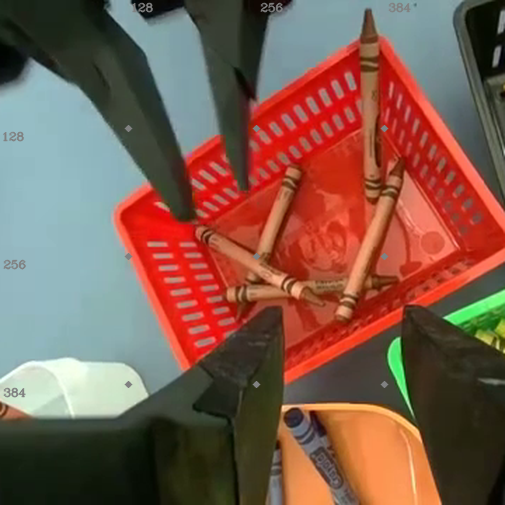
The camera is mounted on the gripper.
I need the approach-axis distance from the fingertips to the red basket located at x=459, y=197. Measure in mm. About 99 millimeters, forward only.
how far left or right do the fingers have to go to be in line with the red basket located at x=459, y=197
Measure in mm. Around 59 millimeters to the right.
